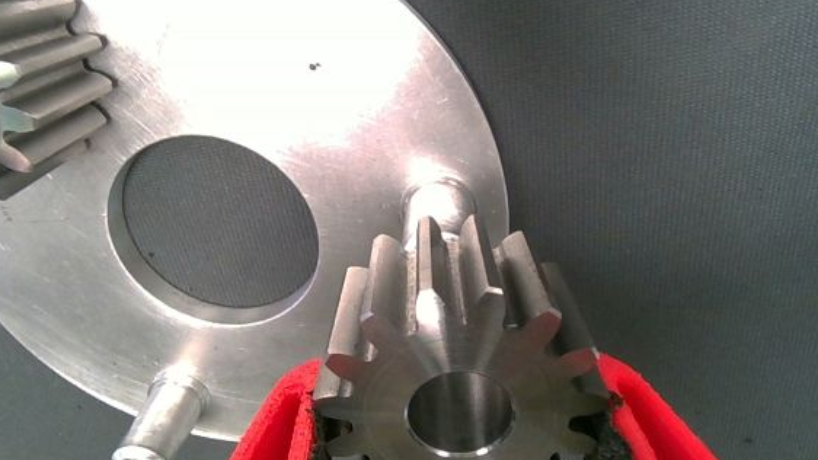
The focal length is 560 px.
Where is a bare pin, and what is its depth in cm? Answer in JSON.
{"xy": [165, 430], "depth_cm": 13.8}
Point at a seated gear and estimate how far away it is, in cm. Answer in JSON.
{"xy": [8, 66], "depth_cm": 8.5}
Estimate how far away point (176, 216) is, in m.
0.135
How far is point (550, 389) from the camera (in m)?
0.077
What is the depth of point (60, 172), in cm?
12.3
